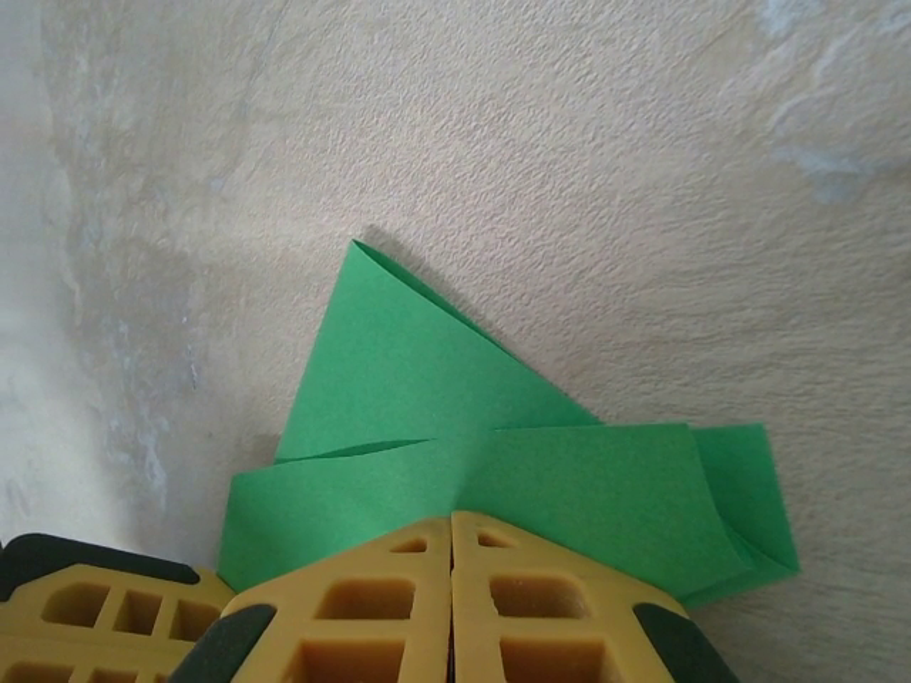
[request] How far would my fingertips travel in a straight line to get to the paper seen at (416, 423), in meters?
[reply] 0.021m
